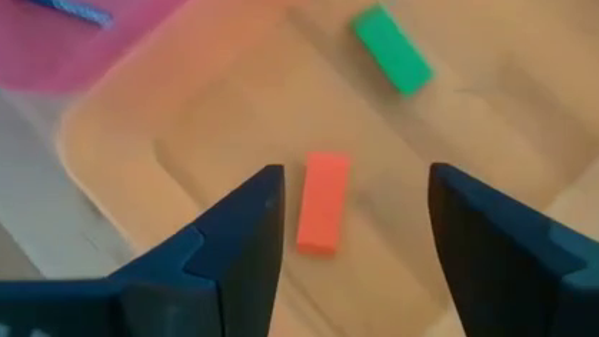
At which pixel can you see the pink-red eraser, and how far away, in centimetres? [322, 202], 23 cm
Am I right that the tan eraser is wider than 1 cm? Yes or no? no tan eraser in this image
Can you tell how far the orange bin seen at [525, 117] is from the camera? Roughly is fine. approximately 24 cm
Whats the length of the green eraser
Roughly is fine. approximately 5 cm
